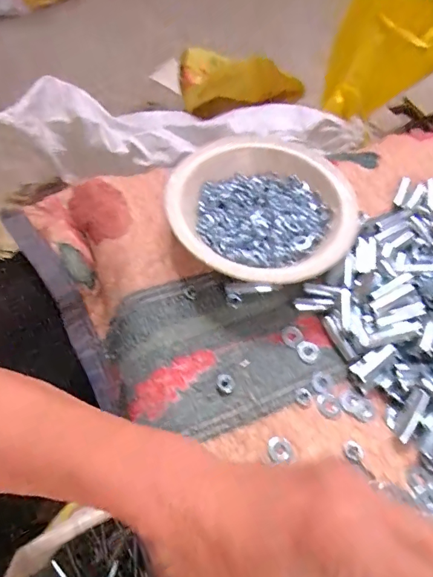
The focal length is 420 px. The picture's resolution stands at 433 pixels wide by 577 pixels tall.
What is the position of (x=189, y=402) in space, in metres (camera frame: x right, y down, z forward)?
(-0.021, 0.089, 0.330)

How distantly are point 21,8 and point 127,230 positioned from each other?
136.6cm

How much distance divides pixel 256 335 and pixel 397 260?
0.16 m

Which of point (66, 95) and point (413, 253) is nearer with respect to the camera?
point (413, 253)

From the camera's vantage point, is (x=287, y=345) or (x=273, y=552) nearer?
(x=273, y=552)

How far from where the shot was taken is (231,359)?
353 millimetres

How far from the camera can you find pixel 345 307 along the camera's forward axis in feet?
1.23

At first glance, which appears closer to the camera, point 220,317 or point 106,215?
point 220,317

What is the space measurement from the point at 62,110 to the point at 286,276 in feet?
2.17

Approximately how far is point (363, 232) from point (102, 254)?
0.26 m

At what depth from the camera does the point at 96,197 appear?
423 millimetres

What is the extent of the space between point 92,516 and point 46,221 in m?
0.28

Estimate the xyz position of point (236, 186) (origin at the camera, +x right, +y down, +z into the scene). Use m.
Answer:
(0.019, -0.101, 0.416)

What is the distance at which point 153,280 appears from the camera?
0.38m

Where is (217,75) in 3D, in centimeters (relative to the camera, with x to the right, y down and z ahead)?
(0.2, -50.2, 99.4)

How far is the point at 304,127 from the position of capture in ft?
2.36

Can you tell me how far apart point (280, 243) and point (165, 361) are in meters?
0.14

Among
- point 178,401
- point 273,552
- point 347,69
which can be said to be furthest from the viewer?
point 347,69

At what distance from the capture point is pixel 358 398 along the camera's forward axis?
34.4cm

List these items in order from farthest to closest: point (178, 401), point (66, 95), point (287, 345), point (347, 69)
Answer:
point (347, 69)
point (66, 95)
point (287, 345)
point (178, 401)

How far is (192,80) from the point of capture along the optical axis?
39.45 inches

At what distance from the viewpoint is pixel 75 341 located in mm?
405

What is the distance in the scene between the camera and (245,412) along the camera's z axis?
1.088ft
